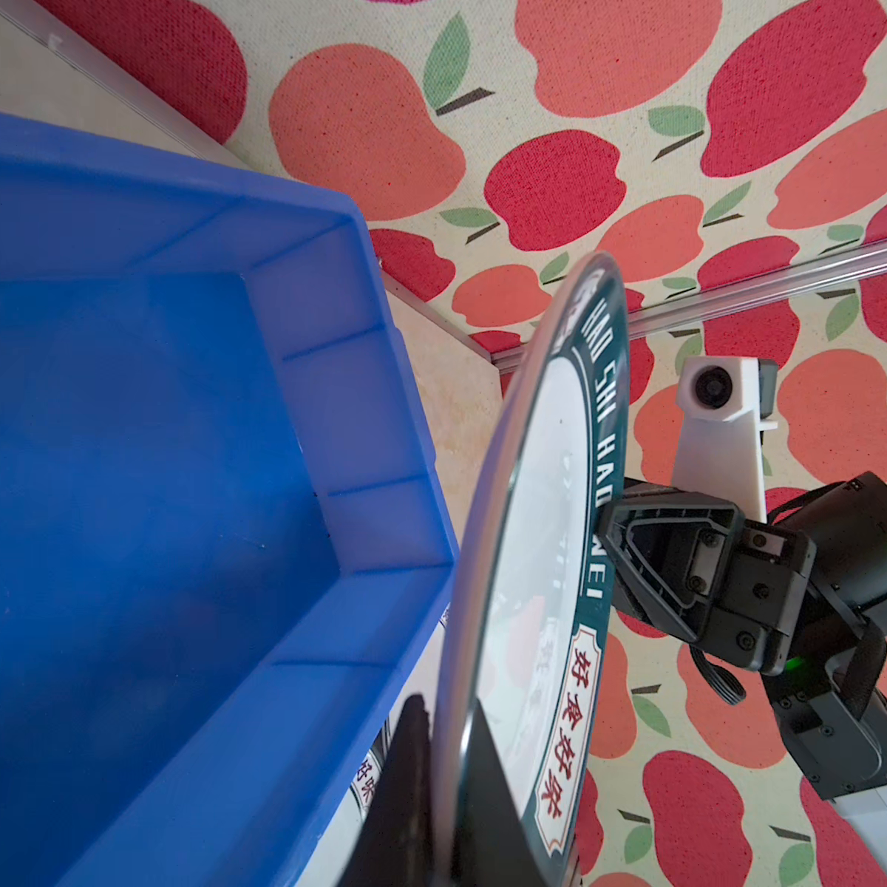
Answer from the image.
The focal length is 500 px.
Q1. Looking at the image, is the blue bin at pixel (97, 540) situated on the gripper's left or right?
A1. left

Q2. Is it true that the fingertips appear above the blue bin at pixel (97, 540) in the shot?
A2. no

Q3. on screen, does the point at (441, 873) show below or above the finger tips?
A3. below

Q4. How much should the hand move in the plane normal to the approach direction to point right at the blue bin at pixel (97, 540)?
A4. 5.9 inches left, 2.0 inches down

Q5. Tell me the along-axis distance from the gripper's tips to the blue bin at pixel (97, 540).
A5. about 4.6 inches

